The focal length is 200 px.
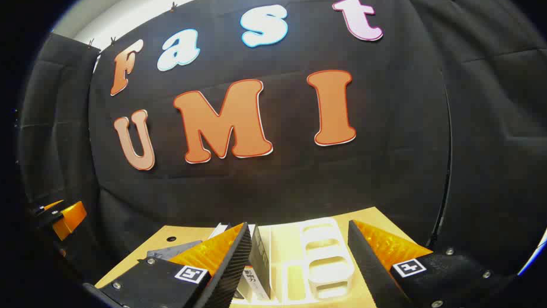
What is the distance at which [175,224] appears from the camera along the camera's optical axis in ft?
2.837

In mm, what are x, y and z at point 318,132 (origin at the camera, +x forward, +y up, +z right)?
(672, 88, 164)

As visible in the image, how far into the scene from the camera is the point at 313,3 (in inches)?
20.31

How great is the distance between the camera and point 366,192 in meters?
0.761

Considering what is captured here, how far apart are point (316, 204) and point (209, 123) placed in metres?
0.578

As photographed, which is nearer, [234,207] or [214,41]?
[214,41]

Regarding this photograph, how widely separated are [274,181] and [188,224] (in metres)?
0.548

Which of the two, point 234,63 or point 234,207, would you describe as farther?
point 234,207

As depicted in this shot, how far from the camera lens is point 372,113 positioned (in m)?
0.643

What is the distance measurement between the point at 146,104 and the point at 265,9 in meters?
0.675

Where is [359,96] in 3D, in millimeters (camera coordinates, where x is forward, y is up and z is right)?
(626, 243, 319)

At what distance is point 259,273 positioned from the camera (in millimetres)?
338

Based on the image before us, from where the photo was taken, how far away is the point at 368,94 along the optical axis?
2.040 ft

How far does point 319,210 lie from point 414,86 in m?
0.751

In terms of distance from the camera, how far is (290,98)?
637mm

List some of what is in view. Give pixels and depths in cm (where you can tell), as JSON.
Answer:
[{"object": "white bookshelf", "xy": [326, 260], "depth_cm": 36.0}, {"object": "schoolbag", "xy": [172, 251]}]

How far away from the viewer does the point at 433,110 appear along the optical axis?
593mm
